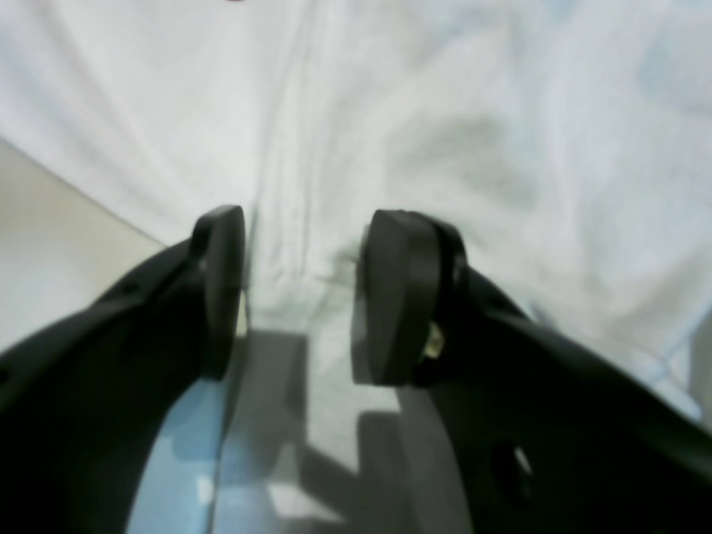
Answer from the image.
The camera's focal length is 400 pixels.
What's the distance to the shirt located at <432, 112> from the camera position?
Maybe 5.8 inches.
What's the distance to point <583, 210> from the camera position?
Maybe 5.9 inches.
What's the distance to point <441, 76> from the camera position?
Maybe 5.9 inches.
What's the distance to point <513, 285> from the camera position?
Maybe 5.7 inches.
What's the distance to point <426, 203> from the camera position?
Maybe 5.7 inches.
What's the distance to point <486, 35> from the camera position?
Maybe 6.1 inches.
